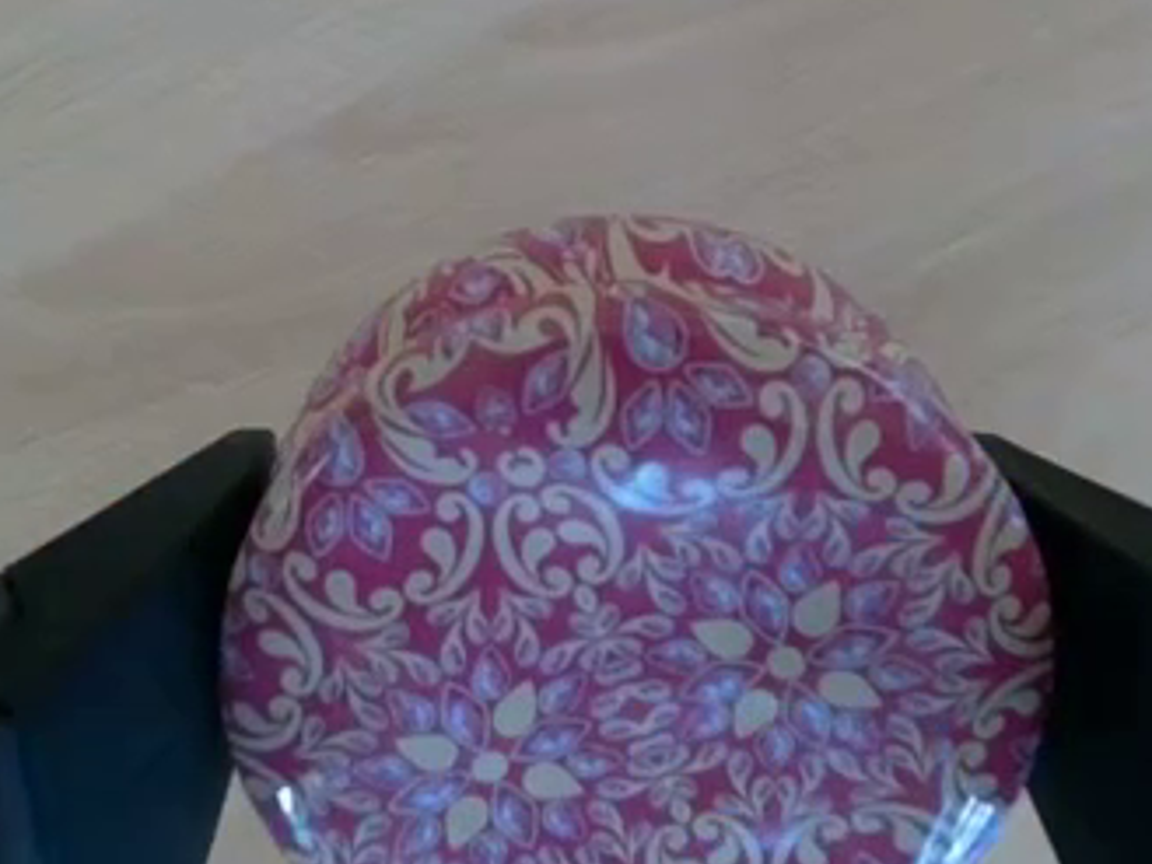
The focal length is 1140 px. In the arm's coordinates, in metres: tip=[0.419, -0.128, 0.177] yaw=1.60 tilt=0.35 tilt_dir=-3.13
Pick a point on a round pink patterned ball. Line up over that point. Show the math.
Round pink patterned ball: pixel (628, 578)
Going straight down, the gripper lands at: (628, 485)
Error right in the image ≈ -0.004 m
Error up in the image ≈ -0.001 m
Image right, in the arm's axes = (cos(yaw), sin(yaw)) = (cos(1.60), sin(1.60)) = (-0.029, 1.000)
Image up, in the arm's axes = (-sin(yaw), cos(yaw)) = (-1.000, -0.029)
Move = error right × image right + error up × image up = -0.004 × (-0.029, 1.000) + (-0.001) × (-1.000, -0.029) = (0.001, -0.004) m
New position = tip + move = (0.419, -0.128) + (0.001, -0.004) = (0.420, -0.132) m
Length of the move = √(0.001² + (-0.004)²) = 0.004 m
Lined up before the move (within 0.02 m)? 0.004 < 0.02, so yes
